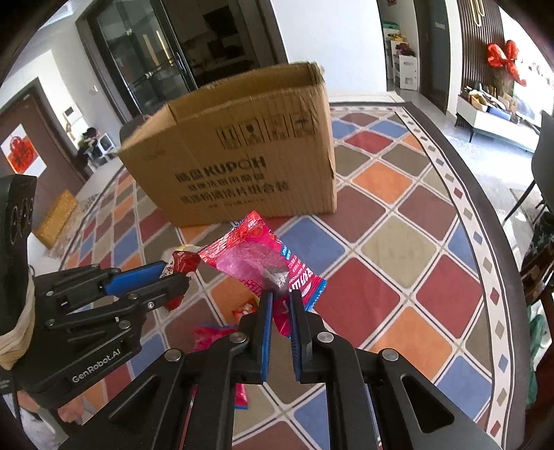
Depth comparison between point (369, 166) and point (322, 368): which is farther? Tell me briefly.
Farther: point (369, 166)

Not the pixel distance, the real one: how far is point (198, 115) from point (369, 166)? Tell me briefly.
Best guess: 0.239 m.

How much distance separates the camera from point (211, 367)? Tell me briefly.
The camera is 0.059 m from point (211, 367).

